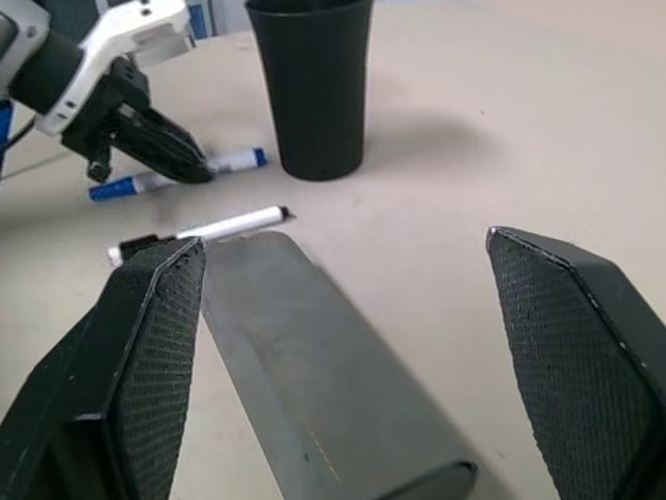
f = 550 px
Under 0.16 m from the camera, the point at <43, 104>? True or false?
False.

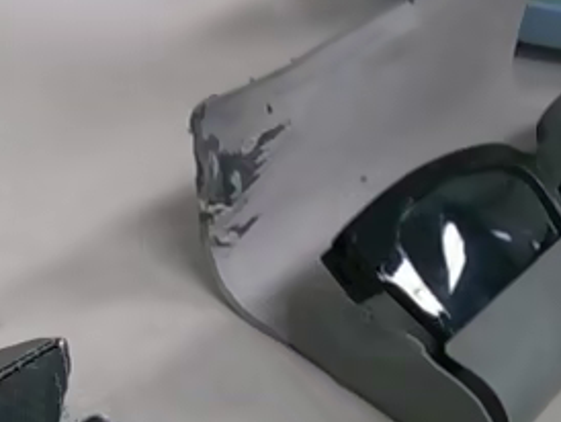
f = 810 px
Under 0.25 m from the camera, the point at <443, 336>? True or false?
True.

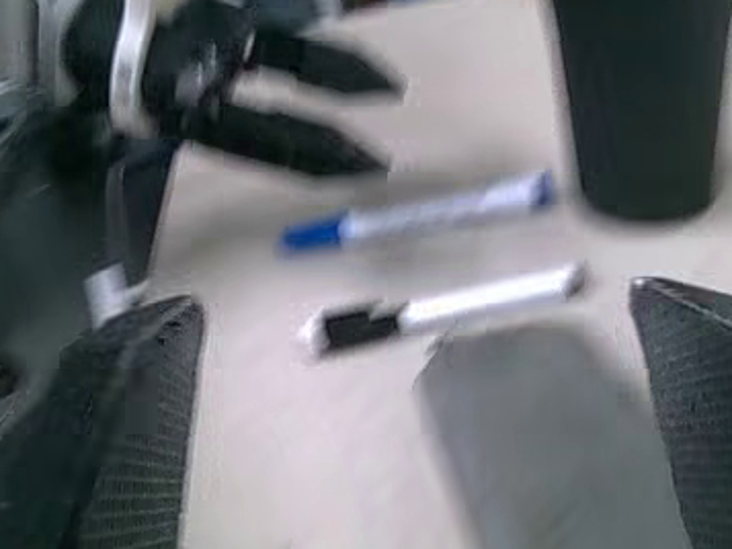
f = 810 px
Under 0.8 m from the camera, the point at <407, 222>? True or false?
True.

